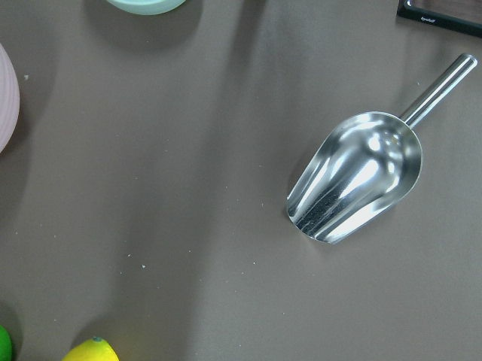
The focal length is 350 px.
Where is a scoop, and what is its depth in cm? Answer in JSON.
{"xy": [365, 167], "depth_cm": 35.5}
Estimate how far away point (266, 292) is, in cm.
36.9
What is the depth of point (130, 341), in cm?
36.3
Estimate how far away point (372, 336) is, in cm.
36.7
